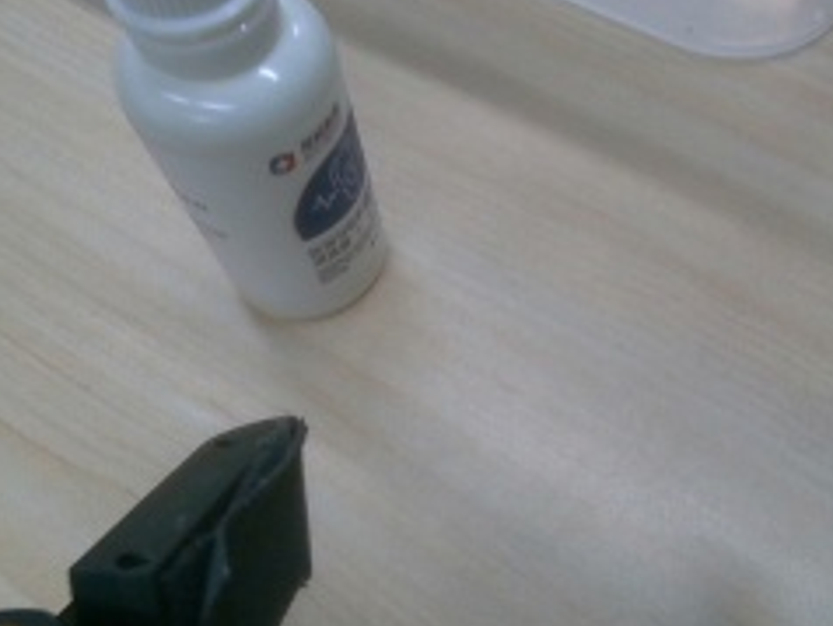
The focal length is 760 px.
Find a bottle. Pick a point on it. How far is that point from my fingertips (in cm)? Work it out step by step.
Where the fingertips would meet: at (569, 453), depth ≈ 11.2 cm
Bottle: at (267, 155), depth ≈ 10.2 cm
Ahead = object depth − fingertip depth = 10.2 − 11.2 = -1.0 cm
Right of the fingertips ≈ -4.1 cm
Down from the fingertips ≈ -4.1 cm
Total distance = √(ahead² + right² + down²) = √((-1.0)² + (-4.1)² + (-4.1)²) = 5.9 cm
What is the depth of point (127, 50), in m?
0.098
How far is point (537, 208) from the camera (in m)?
0.154
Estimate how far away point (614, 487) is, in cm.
13.1
